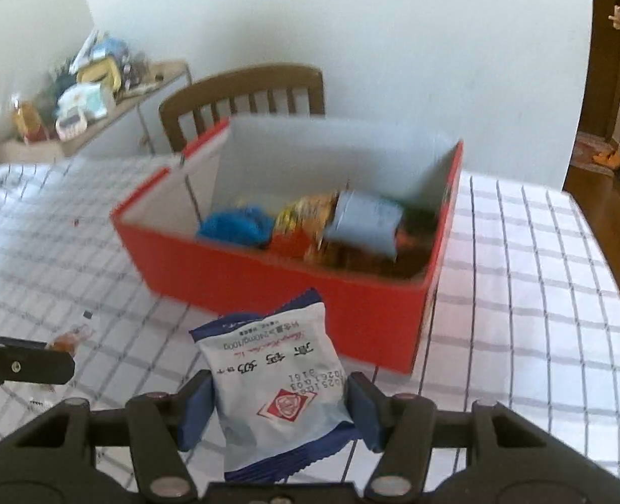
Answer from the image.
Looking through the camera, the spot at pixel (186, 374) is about 303 millimetres away.
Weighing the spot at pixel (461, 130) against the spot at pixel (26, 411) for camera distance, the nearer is the spot at pixel (26, 411).
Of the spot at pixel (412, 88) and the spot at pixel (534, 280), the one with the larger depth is the spot at pixel (412, 88).
